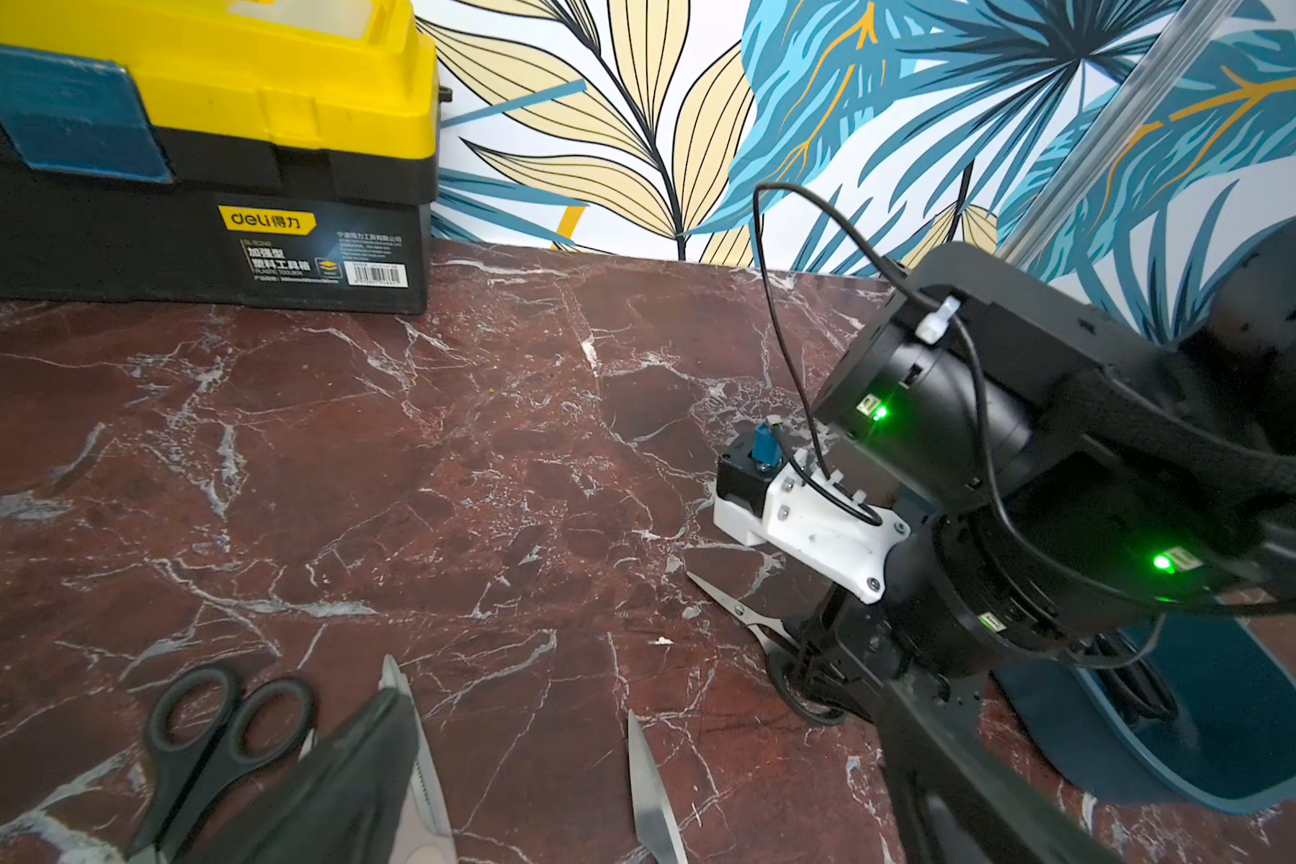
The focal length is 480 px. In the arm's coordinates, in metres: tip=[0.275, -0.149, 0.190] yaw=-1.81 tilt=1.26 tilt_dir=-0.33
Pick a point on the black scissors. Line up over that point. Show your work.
Black scissors: pixel (206, 764)
Spot straight below the gripper: (539, 835)
Gap right in the picture ≈ -0.144 m
Gap up in the picture ≈ 0.018 m
Picture right, in the arm's axes = (cos(yaw), sin(yaw)) = (cos(-1.81), sin(-1.81)) = (-0.237, -0.972)
Picture up, in the arm's axes = (-sin(yaw), cos(yaw)) = (0.972, -0.237)
Move = gap right * picture right + gap up * picture up = -0.144 * (-0.237, -0.972) + 0.018 * (0.972, -0.237) = (0.052, 0.136) m
Goal = tip + move = (0.275, -0.149) + (0.052, 0.136) = (0.327, -0.013) m
Distance to move = sqrt(0.052^2 + 0.136^2) = 0.146 m
Lined up already (within 0.02 m)? 0.146 >= 0.02, so no
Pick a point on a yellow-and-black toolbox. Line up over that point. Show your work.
Yellow-and-black toolbox: pixel (196, 148)
Spot straight below the gripper: (539, 835)
Gap right in the picture ≈ -0.256 m
Gap up in the picture ≈ 0.276 m
Picture right, in the arm's axes = (cos(yaw), sin(yaw)) = (cos(-1.81), sin(-1.81)) = (-0.237, -0.972)
Picture up, in the arm's axes = (-sin(yaw), cos(yaw)) = (0.972, -0.237)
Move = gap right * picture right + gap up * picture up = -0.256 * (-0.237, -0.972) + 0.276 * (0.972, -0.237) = (0.329, 0.183) m
Goal = tip + move = (0.275, -0.149) + (0.329, 0.183) = (0.604, 0.034) m
Distance to move = sqrt(0.329^2 + 0.183^2) = 0.376 m
Lined up already (within 0.02 m)? 0.376 >= 0.02, so no
